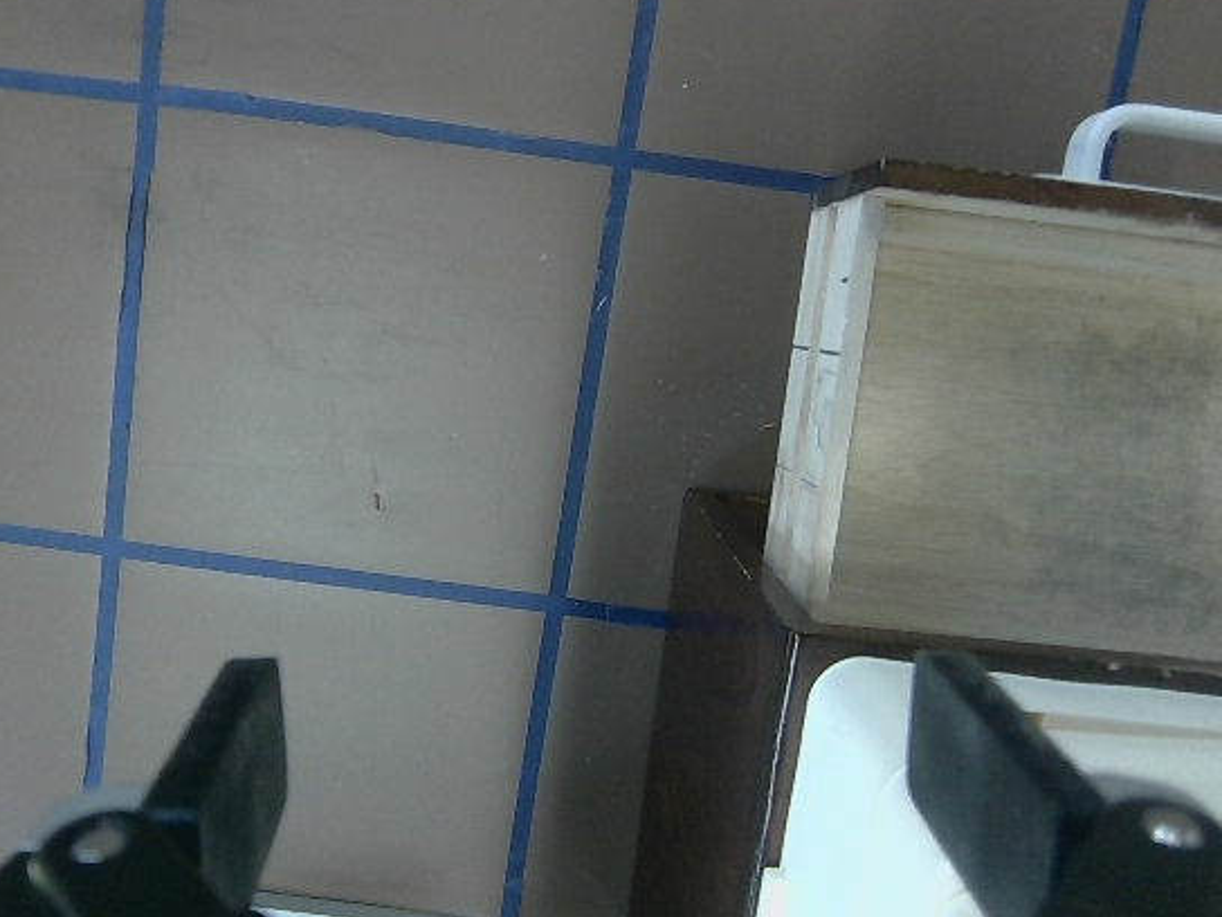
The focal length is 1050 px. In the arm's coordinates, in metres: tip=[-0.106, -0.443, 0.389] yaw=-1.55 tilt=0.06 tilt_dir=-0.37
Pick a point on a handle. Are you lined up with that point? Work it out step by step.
Handle: pixel (1189, 124)
Spot straight below the gripper: (543, 375)
Gap right in the image ≈ 0.230 m
Gap up in the image ≈ 0.105 m
Image right, in the arm's axes = (cos(yaw), sin(yaw)) = (cos(-1.55), sin(-1.55)) = (0.021, -1.000)
Image up, in the arm's axes = (-sin(yaw), cos(yaw)) = (1.000, 0.021)
Move = gap right × image right + gap up × image up = 0.230 × (0.021, -1.000) + 0.105 × (1.000, 0.021) = (0.110, -0.228) m
New position = tip + move = (-0.106, -0.443) + (0.110, -0.228) = (0.004, -0.671) m
Length of the move = √(0.110² + (-0.228)²) = 0.253 m
Lined up (within 0.02 m)? 0.253 ≥ 0.02, so no
